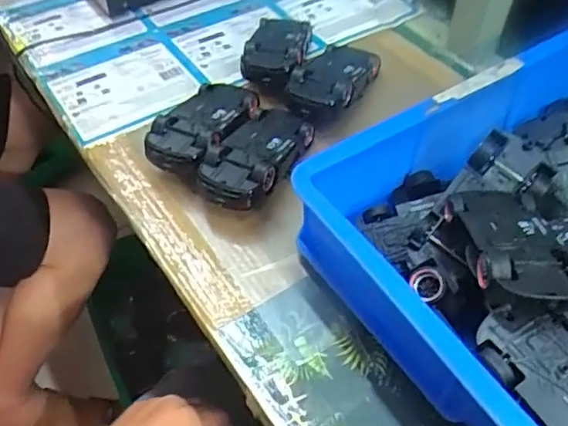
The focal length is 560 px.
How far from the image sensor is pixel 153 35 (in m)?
0.690

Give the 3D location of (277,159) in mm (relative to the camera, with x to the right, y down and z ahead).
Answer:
(-6, -46, 482)

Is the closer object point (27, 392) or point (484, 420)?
point (484, 420)

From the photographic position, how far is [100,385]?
105.2cm

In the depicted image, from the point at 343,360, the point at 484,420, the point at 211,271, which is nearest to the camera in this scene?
the point at 484,420

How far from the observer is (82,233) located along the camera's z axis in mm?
821

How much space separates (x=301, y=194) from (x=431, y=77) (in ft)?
1.099

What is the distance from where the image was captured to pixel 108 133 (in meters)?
0.551

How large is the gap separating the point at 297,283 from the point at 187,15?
0.452m

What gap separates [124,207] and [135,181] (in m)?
0.032

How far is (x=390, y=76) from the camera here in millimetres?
631

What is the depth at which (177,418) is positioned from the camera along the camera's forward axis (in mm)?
467

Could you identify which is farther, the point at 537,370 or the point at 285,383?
the point at 285,383

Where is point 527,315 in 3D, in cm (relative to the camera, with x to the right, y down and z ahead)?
(13.9, 5.9, 31.9)

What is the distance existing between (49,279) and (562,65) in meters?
0.739

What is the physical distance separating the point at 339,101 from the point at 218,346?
0.865 feet

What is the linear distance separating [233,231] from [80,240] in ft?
1.419

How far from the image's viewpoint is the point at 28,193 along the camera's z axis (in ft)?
2.643

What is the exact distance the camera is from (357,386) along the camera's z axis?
0.381 metres

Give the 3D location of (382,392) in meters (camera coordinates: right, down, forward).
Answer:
(0.067, 0.122, 0.381)

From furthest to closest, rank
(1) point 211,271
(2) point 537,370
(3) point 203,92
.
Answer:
1. (3) point 203,92
2. (1) point 211,271
3. (2) point 537,370

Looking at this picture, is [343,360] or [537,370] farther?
[343,360]

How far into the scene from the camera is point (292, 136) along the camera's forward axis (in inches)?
20.08
